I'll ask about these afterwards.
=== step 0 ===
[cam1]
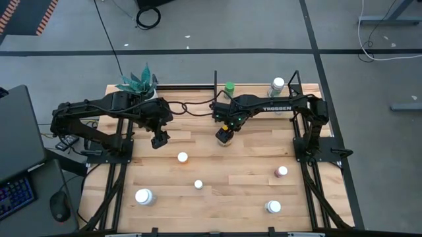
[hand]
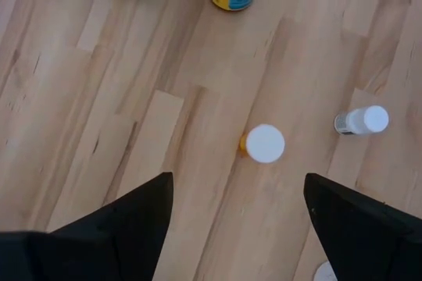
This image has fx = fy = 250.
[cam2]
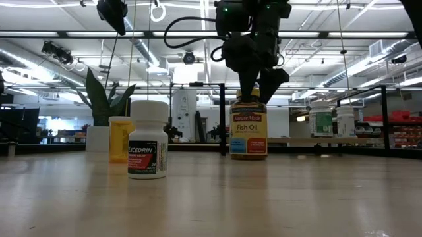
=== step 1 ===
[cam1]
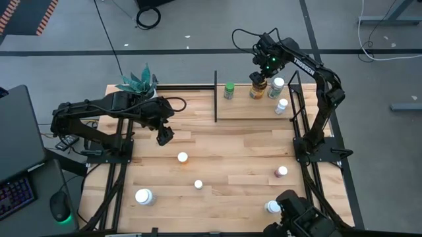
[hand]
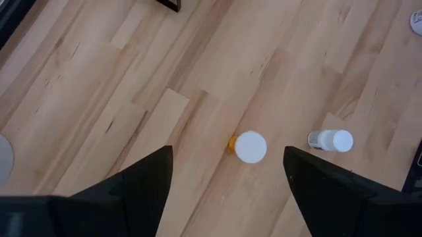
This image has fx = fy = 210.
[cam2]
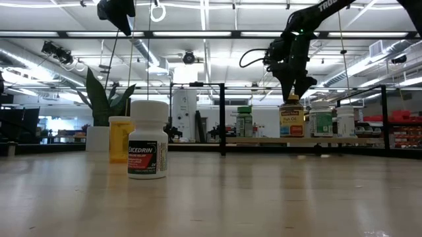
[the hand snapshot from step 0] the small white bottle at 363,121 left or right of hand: right
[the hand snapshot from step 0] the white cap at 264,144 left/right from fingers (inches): right by 1.6
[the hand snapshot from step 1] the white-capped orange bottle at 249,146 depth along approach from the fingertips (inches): 6.8
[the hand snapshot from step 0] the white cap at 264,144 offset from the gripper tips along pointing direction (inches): 7.0
